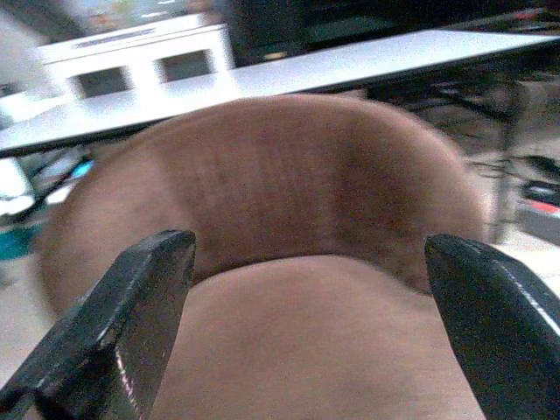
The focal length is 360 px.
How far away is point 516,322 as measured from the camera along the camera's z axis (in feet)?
0.218

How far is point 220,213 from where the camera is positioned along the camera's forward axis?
0.744 m

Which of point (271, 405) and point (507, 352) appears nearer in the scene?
point (507, 352)

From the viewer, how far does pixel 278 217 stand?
2.467 feet

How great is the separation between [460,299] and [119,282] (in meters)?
0.078

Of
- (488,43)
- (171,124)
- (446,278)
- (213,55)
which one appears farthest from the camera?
(213,55)

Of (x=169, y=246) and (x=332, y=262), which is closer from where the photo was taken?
(x=169, y=246)

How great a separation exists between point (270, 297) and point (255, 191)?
0.218 meters

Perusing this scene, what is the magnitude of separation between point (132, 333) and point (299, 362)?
1.717ft

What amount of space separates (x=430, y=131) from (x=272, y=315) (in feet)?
1.413

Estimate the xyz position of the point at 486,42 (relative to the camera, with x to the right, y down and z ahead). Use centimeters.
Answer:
(56.3, -46.9, 97.7)

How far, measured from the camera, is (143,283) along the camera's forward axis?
68 mm

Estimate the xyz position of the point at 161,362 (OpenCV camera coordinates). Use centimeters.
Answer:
(-2.7, 3.4, 7.9)

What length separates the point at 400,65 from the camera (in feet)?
3.113

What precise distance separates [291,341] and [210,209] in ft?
1.039

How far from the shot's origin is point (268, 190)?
0.742 meters

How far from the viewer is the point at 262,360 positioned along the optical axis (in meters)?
0.550

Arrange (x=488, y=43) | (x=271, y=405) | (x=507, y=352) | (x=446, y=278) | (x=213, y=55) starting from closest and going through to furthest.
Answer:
(x=507, y=352), (x=446, y=278), (x=271, y=405), (x=488, y=43), (x=213, y=55)

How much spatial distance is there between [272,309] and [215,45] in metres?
1.059

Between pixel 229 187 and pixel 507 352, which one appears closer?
pixel 507 352

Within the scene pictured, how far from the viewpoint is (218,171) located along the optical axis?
2.423 ft

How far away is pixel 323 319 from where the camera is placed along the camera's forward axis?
0.613 m

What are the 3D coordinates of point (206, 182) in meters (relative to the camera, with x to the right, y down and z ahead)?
(-0.159, -0.060, 0.737)
